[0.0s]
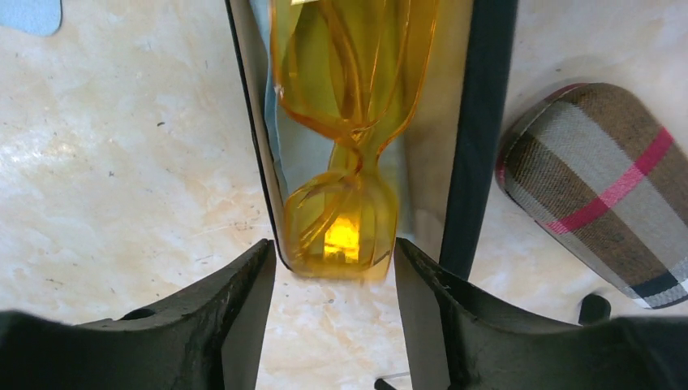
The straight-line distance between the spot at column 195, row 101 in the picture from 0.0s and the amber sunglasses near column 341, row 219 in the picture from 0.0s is 8 centimetres.
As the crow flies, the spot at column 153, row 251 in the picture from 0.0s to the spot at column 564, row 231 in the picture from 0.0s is 21 centimetres.
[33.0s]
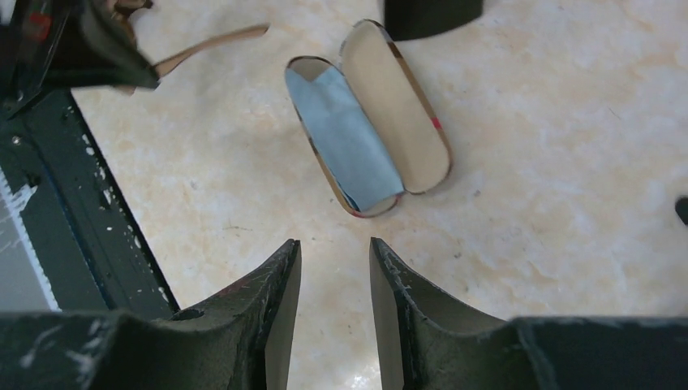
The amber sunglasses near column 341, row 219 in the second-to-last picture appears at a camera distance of 14 centimetres.
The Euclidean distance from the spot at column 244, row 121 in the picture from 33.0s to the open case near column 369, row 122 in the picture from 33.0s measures 13 centimetres.
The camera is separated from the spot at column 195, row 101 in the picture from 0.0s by 15 centimetres.
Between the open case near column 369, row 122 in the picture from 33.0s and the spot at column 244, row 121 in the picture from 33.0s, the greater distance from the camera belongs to the spot at column 244, row 121 in the picture from 33.0s.
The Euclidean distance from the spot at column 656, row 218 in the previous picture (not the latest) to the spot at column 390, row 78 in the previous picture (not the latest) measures 14 centimetres.
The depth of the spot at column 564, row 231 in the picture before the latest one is 16 centimetres.
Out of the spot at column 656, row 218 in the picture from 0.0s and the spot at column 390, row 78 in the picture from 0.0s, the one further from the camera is the spot at column 656, row 218 in the picture from 0.0s.
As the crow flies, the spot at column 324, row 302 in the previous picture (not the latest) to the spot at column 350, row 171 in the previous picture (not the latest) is 13 centimetres.
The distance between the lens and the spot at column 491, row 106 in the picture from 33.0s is 31 centimetres.
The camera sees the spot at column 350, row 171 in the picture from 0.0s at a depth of 13 centimetres.
